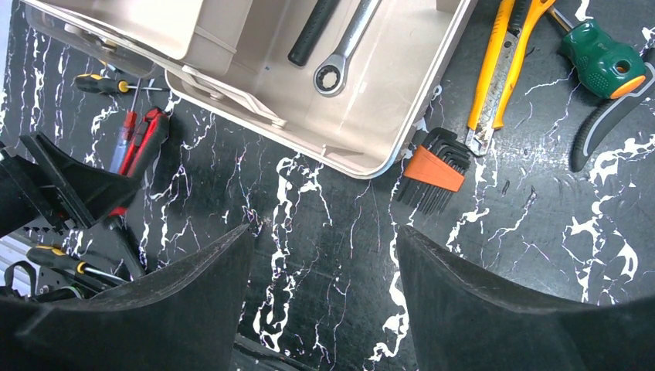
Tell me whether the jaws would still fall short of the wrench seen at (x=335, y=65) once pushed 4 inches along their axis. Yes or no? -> Yes
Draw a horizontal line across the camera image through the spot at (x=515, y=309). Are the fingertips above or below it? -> In the camera image, the fingertips are above the spot at (x=515, y=309).
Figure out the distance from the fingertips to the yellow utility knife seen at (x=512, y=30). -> Close to 25.0 centimetres.
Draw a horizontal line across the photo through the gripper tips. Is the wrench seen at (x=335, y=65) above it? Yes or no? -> Yes.
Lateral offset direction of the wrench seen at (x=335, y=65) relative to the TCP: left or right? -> Pretty sure it's right.
